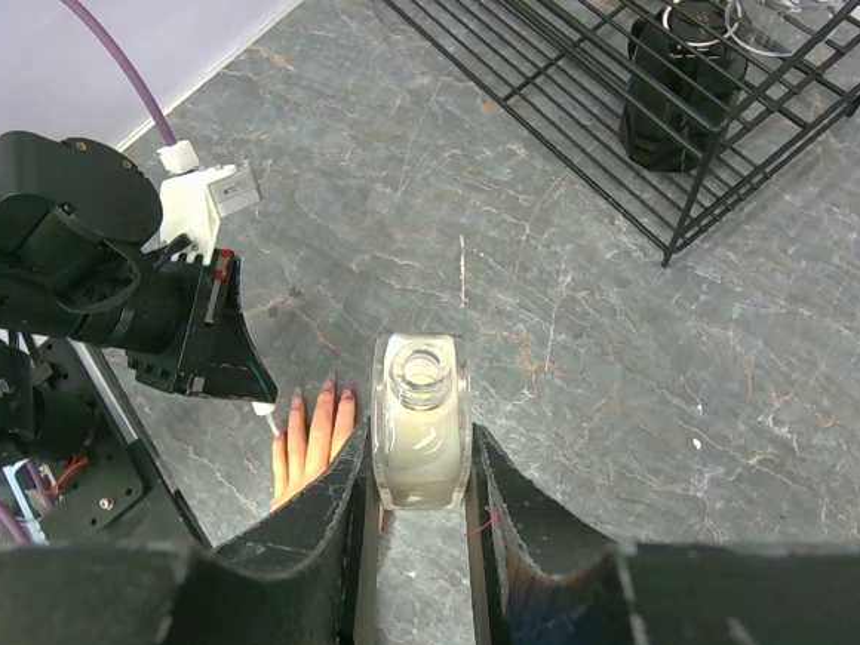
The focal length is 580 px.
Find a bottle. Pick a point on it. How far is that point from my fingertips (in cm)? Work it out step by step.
Where the fingertips would meet: at (425, 438), depth ≈ 14.9 cm
Bottle: at (421, 429), depth ≈ 12.3 cm
Forward = object depth - fingertip depth = 12.3 - 14.9 = -2.6 cm
Right of the fingertips ≈ -0.1 cm
Down from the fingertips ≈ -0.5 cm
Straight-line distance = √(forward² + right² + down²) = √((-2.6)² + (-0.1)² + (-0.5)²) = 2.6 cm
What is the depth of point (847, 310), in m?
0.428
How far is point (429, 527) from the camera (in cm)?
45.2
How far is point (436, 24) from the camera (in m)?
0.584
